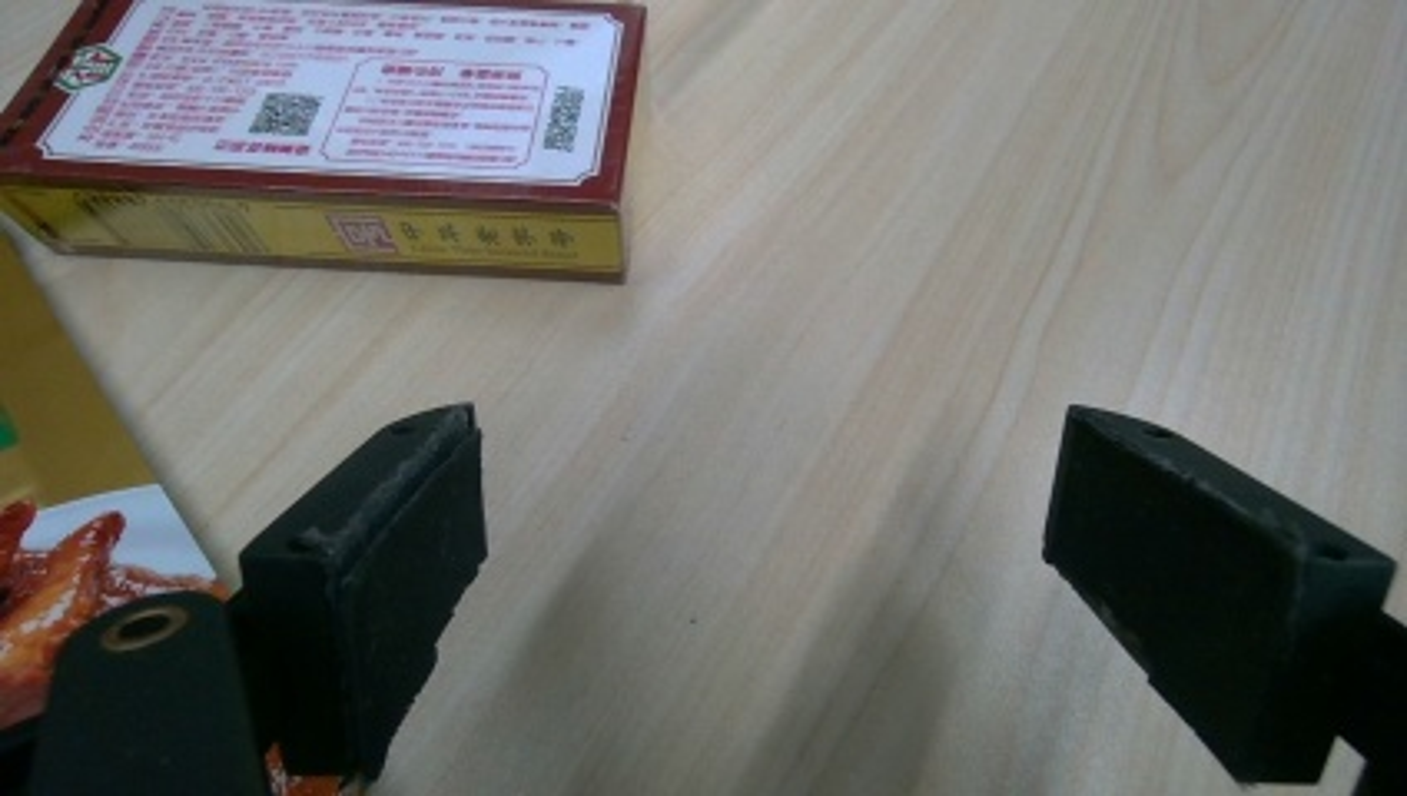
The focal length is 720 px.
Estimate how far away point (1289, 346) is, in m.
0.148
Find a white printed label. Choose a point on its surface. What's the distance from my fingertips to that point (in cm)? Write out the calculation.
Where the fingertips would meet: at (765, 446), depth ~ 11.4 cm
White printed label: at (416, 91), depth ~ 14.1 cm
Ahead = object depth - fingertip depth = 14.1 - 11.4 = 2.7 cm
Right of the fingertips ~ -6.6 cm
Down from the fingertips ~ -6.8 cm
Straight-line distance = sqrt(ahead**2 + right**2 + down**2) = sqrt(2.7**2 + (-6.6)**2 + (-6.8)**2) = 9.9 cm
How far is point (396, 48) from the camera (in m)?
0.145
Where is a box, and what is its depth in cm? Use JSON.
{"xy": [247, 131], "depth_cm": 13.6}
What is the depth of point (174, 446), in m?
0.133
